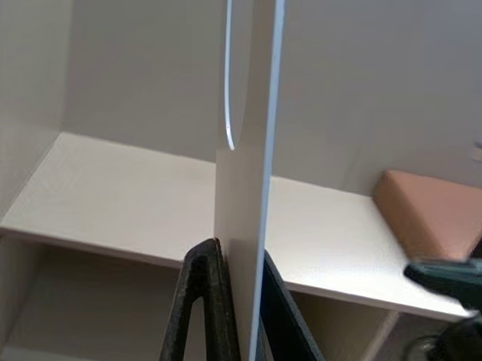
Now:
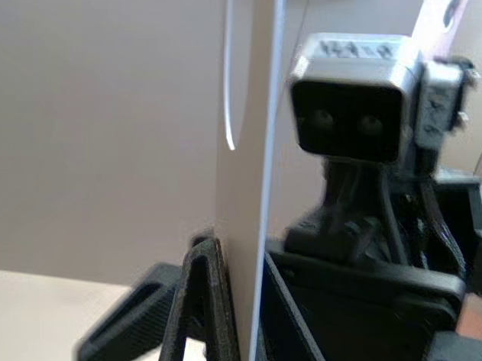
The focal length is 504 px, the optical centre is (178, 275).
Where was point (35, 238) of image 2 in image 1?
[160, 114]
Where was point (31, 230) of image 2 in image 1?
[157, 106]
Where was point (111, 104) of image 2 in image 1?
out of view
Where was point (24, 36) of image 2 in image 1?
out of view
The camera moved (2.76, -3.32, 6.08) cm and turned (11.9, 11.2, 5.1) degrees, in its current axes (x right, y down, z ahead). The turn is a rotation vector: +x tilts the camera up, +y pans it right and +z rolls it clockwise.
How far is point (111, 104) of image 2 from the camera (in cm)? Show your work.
Match in image 1: out of view, so can't triangulate
Estimated depth ≈ 115.0 cm
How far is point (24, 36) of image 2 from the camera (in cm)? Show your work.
Match in image 1: out of view, so can't triangulate
Estimated depth ≈ 106.9 cm
